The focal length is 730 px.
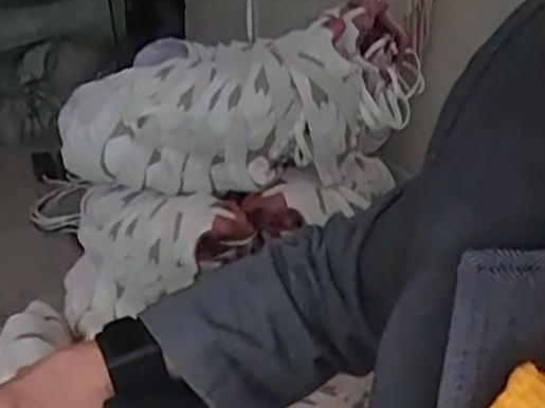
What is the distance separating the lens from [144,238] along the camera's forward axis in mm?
809

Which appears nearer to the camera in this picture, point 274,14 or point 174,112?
point 174,112

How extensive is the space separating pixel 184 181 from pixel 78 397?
382mm

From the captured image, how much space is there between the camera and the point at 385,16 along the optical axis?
0.801 metres

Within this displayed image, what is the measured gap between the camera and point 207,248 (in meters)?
0.798

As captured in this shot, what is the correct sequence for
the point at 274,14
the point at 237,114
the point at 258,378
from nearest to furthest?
the point at 258,378, the point at 237,114, the point at 274,14

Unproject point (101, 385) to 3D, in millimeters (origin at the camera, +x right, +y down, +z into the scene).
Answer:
(-108, 115, 453)

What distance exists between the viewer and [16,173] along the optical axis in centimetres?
118.7

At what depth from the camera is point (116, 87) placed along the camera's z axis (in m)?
0.735

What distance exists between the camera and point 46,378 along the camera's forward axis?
0.438 meters

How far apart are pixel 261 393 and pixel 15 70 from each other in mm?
644

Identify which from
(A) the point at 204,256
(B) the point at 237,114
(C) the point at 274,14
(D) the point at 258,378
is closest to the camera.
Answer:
(D) the point at 258,378

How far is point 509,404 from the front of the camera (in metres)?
0.217

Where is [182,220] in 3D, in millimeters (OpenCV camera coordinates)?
(-97, 18, 785)

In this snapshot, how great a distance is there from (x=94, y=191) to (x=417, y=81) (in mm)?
399

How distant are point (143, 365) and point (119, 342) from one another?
2.3 centimetres

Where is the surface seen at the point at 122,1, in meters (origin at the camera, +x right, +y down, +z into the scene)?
(-0.202, -0.272, 0.976)

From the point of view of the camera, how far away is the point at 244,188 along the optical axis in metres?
0.793

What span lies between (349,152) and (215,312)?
37.4 cm

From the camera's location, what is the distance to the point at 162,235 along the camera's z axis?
0.796m

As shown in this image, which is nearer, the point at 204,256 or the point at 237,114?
the point at 237,114

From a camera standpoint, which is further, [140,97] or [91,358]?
[140,97]

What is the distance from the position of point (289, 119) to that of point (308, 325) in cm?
32.5
